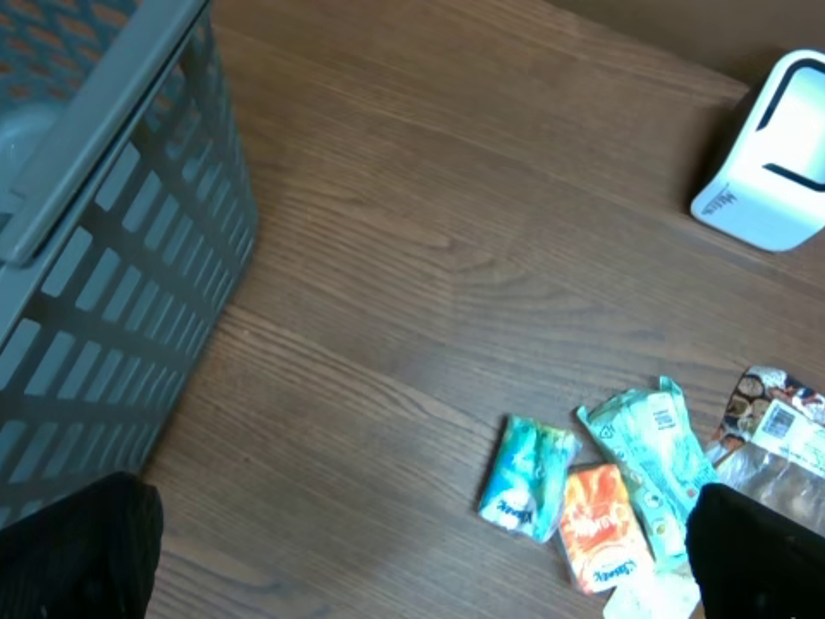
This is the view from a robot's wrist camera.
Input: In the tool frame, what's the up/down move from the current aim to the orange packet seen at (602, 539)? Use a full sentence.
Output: The gripper's vertical error to the orange packet seen at (602, 539), expressed in its own frame, is 23.2 cm down.
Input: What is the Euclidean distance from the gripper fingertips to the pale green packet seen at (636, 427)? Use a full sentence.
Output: Measured from the fingertips, the pale green packet seen at (636, 427) is 34.8 cm away.
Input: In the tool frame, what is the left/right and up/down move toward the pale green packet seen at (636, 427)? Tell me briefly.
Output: Move the gripper 15.7 cm right and 18.0 cm down.
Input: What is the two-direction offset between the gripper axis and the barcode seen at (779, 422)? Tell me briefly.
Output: It's 26.3 cm right and 17.8 cm down.
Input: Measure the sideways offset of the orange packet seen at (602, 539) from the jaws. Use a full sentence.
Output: The TCP must translate sideways to align with the orange packet seen at (602, 539), by 12.4 cm right.
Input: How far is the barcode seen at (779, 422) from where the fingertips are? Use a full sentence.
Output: The barcode seen at (779, 422) sits 40.8 cm from the gripper's fingertips.
